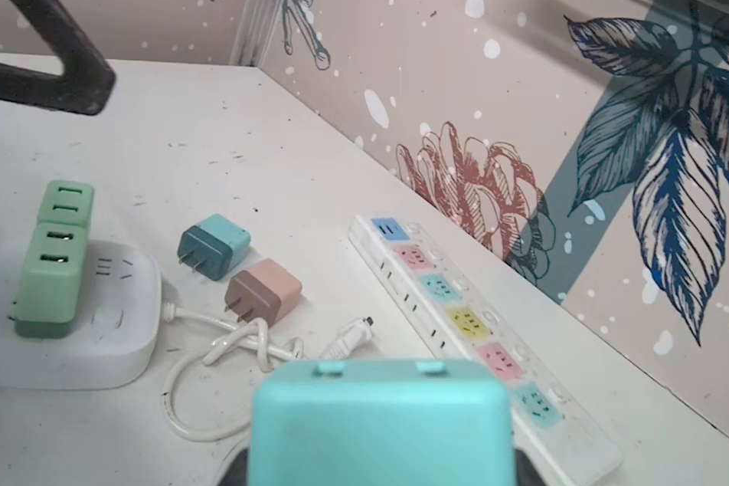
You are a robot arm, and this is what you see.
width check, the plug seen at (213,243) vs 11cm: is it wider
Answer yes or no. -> No
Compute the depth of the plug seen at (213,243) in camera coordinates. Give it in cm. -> ~41.2cm
